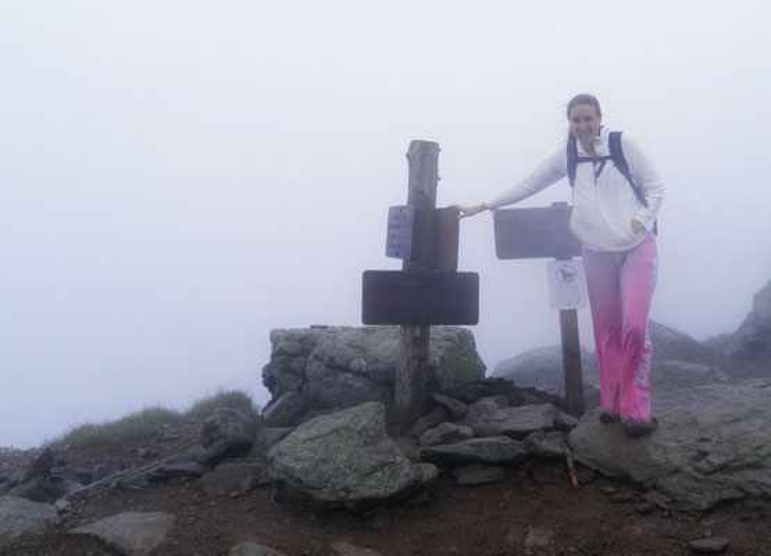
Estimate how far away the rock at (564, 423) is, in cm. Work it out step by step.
Opposite edges: (554, 417), (576, 427)
Real span ~ 25.2 cm
Apparent span = sqrt((576 - 554)**2 + (427 - 417)**2) = 24 px
Focal length ~ 620 px
Depth = focal length * real span / apparent span = 620 * 25.2 / 24 = 651.0 cm
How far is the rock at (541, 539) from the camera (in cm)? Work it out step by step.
Opposite edges: (523, 541), (554, 541)
Real span ~ 24.7 cm
Apparent span = 554 - 523 = 31 px
Depth = focal length * real span / apparent span = 620 * 24.7 / 31 = 494.0 cm
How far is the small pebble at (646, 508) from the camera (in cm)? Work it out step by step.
Opposite edges: (635, 511), (657, 504)
Real span ~ 18.5 cm
Apparent span = sqrt((657 - 635)**2 + (511 - 504)**2) = 23 px
Depth = focal length * real span / apparent span = 620 * 18.5 / 23 = 498.7 cm
